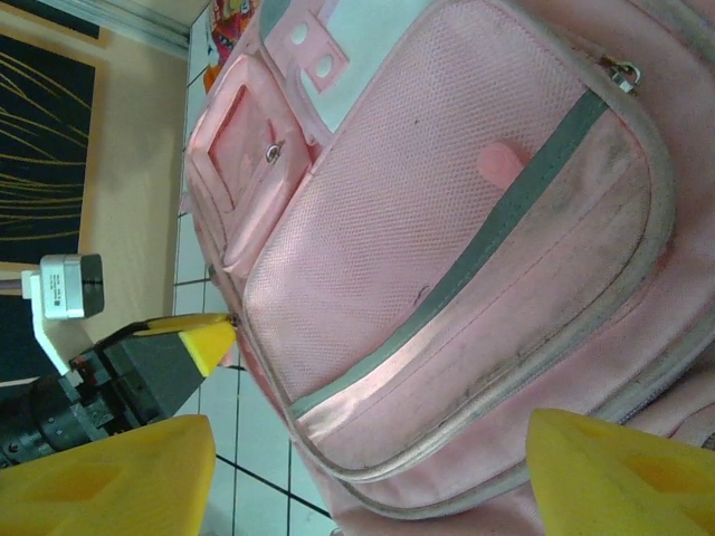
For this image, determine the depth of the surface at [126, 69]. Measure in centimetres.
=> 68.8cm
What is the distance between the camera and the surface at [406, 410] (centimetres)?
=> 19.7cm
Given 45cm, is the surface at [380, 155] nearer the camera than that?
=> Yes
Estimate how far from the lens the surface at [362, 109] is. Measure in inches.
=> 8.5in
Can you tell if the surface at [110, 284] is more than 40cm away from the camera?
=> Yes
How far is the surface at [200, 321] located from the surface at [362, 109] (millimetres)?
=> 189mm
